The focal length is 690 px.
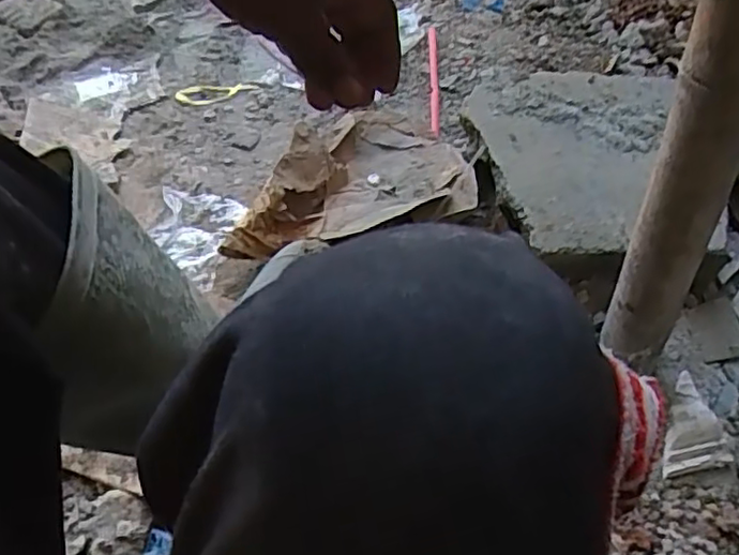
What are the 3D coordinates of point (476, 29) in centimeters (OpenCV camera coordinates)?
(15.2, -35.4, 97.8)

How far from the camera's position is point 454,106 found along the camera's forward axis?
902mm

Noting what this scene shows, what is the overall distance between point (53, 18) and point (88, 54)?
0.308ft

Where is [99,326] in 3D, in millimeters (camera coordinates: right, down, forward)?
(-155, 28, 393)

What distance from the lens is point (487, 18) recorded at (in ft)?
3.26

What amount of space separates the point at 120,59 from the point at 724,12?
34.13 inches

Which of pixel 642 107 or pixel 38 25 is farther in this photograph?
pixel 38 25

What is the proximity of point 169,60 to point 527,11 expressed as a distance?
1.758ft

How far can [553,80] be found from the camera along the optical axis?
81.7cm

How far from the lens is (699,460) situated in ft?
2.13

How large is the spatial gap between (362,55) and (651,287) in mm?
356

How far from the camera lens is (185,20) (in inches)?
42.90

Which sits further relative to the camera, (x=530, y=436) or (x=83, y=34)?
(x=83, y=34)

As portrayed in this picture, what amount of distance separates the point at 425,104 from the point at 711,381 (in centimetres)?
47.8

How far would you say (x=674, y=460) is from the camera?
64.8cm

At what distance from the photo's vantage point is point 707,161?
502mm

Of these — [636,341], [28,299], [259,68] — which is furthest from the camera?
[259,68]

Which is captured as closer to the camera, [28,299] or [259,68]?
[28,299]

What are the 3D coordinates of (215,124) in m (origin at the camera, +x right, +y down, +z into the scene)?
(-0.210, -0.208, 0.936)

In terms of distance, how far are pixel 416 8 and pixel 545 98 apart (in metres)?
0.33

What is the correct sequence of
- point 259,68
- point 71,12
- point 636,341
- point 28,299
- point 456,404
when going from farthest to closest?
1. point 71,12
2. point 259,68
3. point 636,341
4. point 28,299
5. point 456,404

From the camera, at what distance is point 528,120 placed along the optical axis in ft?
2.56

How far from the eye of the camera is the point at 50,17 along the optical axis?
1.07 m
